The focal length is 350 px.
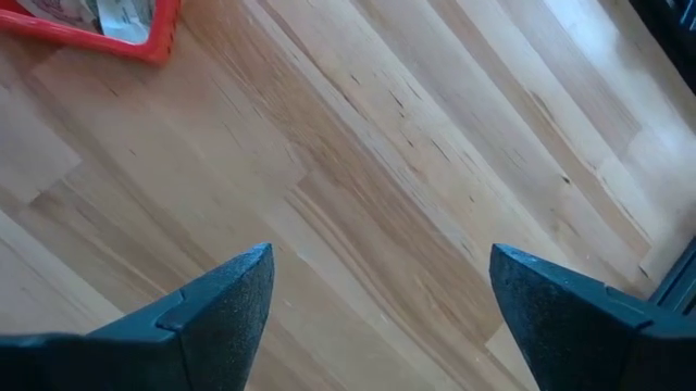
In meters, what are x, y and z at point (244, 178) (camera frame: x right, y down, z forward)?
(-0.065, -0.011, 0.206)

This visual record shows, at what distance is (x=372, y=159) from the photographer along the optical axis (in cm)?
22.6

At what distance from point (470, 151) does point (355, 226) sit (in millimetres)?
96

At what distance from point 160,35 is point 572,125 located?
27.3 cm

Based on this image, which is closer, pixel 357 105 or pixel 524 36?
pixel 357 105

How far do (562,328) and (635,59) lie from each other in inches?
12.07

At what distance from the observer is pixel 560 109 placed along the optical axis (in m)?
0.26

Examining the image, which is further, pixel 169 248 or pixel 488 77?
pixel 488 77

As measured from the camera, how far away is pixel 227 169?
0.20 metres

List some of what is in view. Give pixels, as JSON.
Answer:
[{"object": "basket", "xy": [98, 26]}]

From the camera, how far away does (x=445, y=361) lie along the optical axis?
0.772ft

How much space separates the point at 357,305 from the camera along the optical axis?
22.2cm

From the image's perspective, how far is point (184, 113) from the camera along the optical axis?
199 millimetres

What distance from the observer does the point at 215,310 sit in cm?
7.0

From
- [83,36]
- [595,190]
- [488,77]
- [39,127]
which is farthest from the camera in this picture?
[595,190]

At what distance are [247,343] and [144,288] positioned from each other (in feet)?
0.46

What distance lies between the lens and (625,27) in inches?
10.95

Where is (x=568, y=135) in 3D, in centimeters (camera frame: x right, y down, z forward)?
(16.1, -4.7, 26.4)
